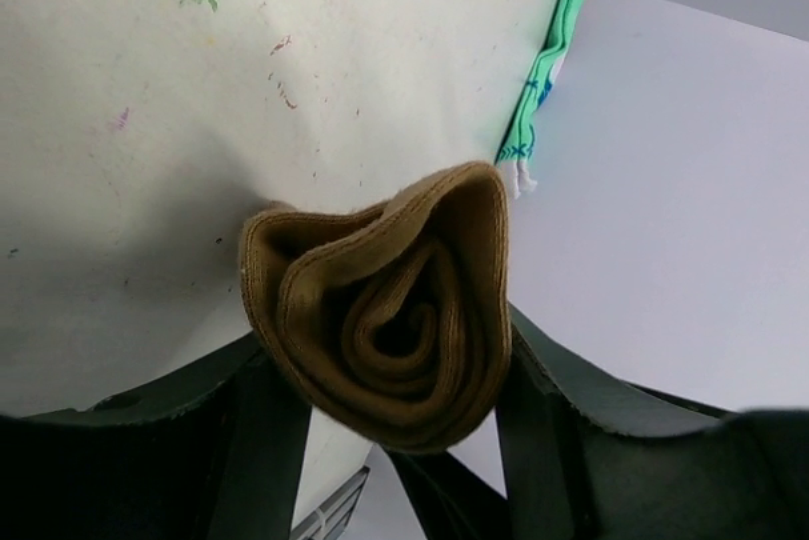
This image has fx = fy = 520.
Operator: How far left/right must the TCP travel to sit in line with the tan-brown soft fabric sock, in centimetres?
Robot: 0.3 cm to the left
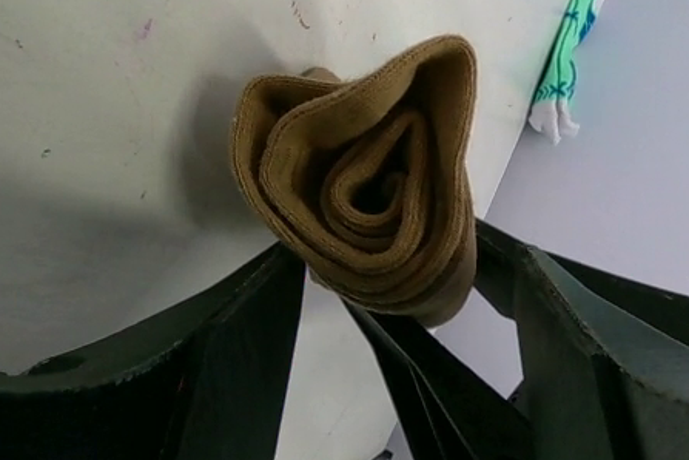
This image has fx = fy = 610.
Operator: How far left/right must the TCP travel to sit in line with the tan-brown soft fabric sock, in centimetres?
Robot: 1.2 cm to the left
